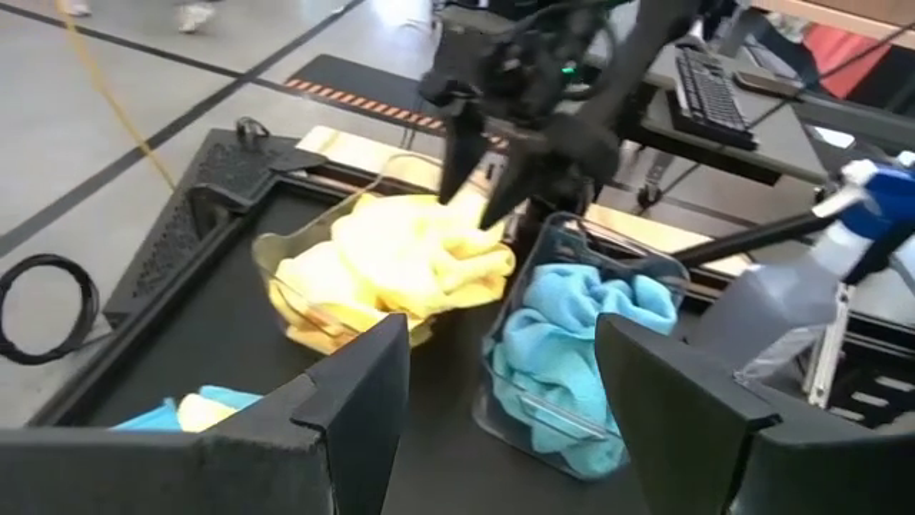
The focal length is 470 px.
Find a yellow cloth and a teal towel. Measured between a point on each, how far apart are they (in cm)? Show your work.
Yellow cloth: pixel (408, 259), depth ≈ 41.8 cm
Teal towel: pixel (160, 417), depth ≈ 35.5 cm
Gap across the image ≈ 22.1 cm
Depth gap = 41.8 - 35.5 = 6.3 cm
Total distance = √(gap across the image² + depth gap²) = √(22.1² + 6.3²) = 23.0 cm
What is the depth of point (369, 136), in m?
2.397
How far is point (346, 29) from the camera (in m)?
3.346
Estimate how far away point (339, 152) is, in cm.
73.5
